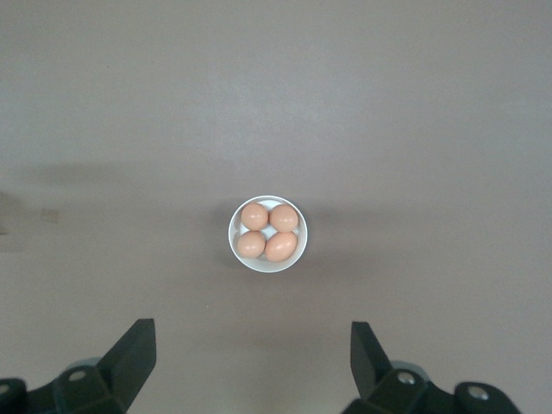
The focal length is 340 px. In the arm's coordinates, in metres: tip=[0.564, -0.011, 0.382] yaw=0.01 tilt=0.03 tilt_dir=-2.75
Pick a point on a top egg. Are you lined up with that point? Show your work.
Top egg: at (285, 220)
Going straight down, the gripper lands at: (274, 220)
Error right in the picture ≈ 0.016 m
Error up in the picture ≈ 0.001 m
Picture right, in the arm's axes = (cos(yaw), sin(yaw)) = (cos(0.01), sin(0.01)) = (1.000, 0.010)
Picture up, in the arm's axes = (-sin(yaw), cos(yaw)) = (-0.010, 1.000)
Move = error right × picture right + error up × picture up = 0.016 × (1.000, 0.010) + 0.001 × (-0.010, 1.000) = (0.016, 0.001) m
Target = tip + move = (0.564, -0.011) + (0.016, 0.001) = (0.580, -0.010) m
Distance to move = √(0.016² + 0.001²) = 0.016 m
Lined up (within 0.02 m)? 0.016 < 0.02, so yes
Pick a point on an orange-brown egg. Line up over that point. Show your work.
Orange-brown egg: at (252, 241)
Going straight down, the gripper lands at: (274, 220)
Error right in the picture ≈ -0.033 m
Error up in the picture ≈ -0.032 m
Picture right, in the arm's axes = (cos(yaw), sin(yaw)) = (cos(0.01), sin(0.01)) = (1.000, 0.010)
Picture up, in the arm's axes = (-sin(yaw), cos(yaw)) = (-0.010, 1.000)
Move = error right × picture right + error up × picture up = -0.033 × (1.000, 0.010) + (-0.032) × (-0.010, 1.000) = (-0.033, -0.032) m
Target = tip + move = (0.564, -0.011) + (-0.033, -0.032) = (0.531, -0.043) m
Distance to move = √((-0.033)² + (-0.032)²) = 0.046 m
Already lined up (within 0.02 m)? 0.046 ≥ 0.02, so no
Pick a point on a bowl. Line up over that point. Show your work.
Bowl: at (260, 263)
Going straight down, the gripper lands at: (274, 220)
Error right in the picture ≈ -0.023 m
Error up in the picture ≈ -0.069 m
Picture right, in the arm's axes = (cos(yaw), sin(yaw)) = (cos(0.01), sin(0.01)) = (1.000, 0.010)
Picture up, in the arm's axes = (-sin(yaw), cos(yaw)) = (-0.010, 1.000)
Move = error right × picture right + error up × picture up = -0.023 × (1.000, 0.010) + (-0.069) × (-0.010, 1.000) = (-0.022, -0.069) m
Target = tip + move = (0.564, -0.011) + (-0.022, -0.069) = (0.542, -0.080) m
Distance to move = √((-0.022)² + (-0.069)²) = 0.072 m
Already lined up (within 0.02 m)? 0.072 ≥ 0.02, so no
